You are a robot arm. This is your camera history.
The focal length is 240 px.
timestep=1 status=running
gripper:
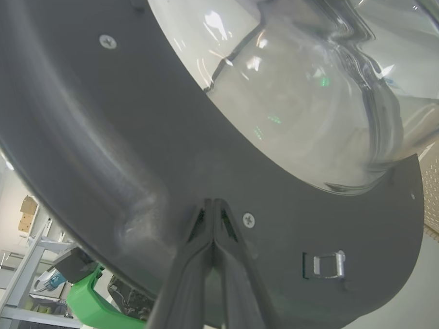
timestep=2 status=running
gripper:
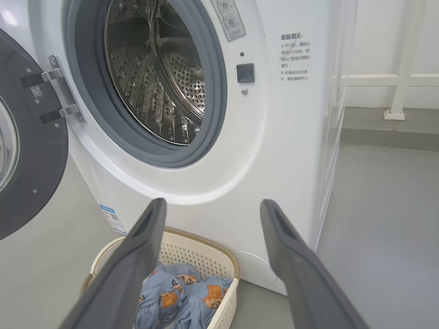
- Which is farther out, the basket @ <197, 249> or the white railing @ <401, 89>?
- the white railing
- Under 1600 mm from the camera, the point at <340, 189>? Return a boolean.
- true
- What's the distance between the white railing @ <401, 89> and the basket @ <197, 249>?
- 1054 mm
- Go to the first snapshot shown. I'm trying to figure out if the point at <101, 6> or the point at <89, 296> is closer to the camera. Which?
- the point at <101, 6>
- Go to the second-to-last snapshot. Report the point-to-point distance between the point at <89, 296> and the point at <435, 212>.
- 588 mm
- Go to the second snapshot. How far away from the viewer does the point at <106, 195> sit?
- 643 mm
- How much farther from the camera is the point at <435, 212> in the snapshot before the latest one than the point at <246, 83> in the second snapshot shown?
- 128 mm
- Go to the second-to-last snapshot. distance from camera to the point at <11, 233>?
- 4032 mm
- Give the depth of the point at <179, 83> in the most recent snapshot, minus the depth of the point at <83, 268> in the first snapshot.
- 575 mm
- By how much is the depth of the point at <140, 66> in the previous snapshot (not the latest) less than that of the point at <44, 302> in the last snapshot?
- 446 mm
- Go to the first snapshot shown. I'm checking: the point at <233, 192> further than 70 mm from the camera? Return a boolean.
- true
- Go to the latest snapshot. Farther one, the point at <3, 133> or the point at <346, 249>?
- the point at <346, 249>
